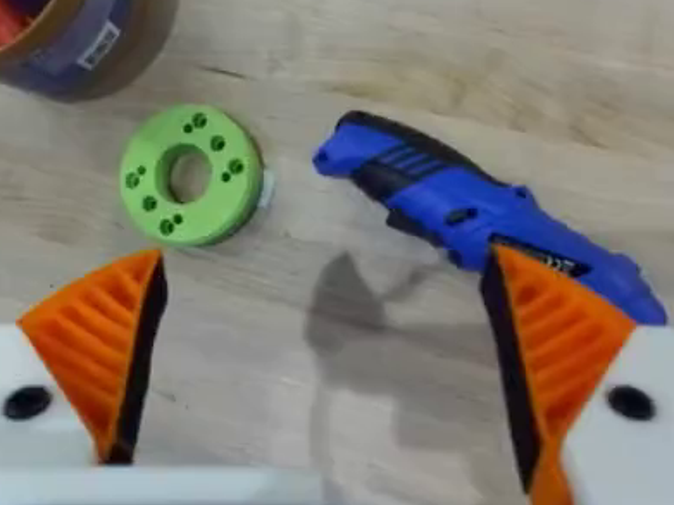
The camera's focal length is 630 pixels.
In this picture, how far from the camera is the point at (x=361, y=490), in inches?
15.0 in.
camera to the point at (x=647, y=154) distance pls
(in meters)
0.361 m.
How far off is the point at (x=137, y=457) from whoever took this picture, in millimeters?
406 mm.
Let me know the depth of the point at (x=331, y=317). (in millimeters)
387 mm.
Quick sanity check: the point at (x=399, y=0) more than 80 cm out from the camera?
No.
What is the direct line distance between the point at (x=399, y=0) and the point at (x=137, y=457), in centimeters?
33.4 cm.
